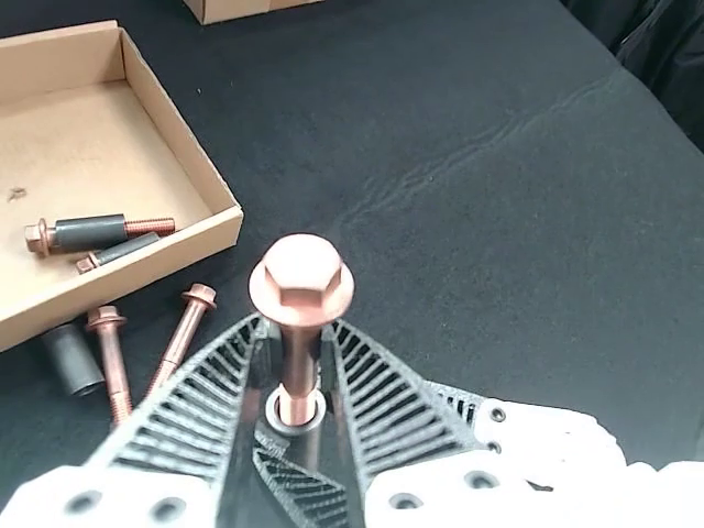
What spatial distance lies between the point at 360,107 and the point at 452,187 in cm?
10.2

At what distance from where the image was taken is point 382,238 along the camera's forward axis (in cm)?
36.2

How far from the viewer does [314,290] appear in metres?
0.10

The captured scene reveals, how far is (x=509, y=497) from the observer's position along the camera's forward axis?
0.07 metres

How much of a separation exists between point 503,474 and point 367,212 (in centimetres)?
30.0

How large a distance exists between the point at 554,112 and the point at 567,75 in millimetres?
76

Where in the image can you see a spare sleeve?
(69, 359)

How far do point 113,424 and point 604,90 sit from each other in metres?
0.58

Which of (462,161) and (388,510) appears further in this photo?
(462,161)

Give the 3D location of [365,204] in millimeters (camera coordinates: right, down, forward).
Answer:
(18, -38, 371)

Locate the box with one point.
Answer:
(100, 144)

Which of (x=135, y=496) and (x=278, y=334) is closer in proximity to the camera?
(x=135, y=496)

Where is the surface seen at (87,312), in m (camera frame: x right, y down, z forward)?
(-0.134, 0.030, 0.265)

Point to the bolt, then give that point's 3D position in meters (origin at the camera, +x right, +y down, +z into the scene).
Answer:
[299, 288], at (-0.009, 0.007, 0.105)

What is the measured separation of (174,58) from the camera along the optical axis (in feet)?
1.22

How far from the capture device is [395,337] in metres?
0.33

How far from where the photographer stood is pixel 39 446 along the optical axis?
0.776ft

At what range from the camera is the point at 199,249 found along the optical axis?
0.29 metres

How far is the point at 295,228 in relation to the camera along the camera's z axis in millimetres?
341

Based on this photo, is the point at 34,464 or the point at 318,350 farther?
the point at 34,464
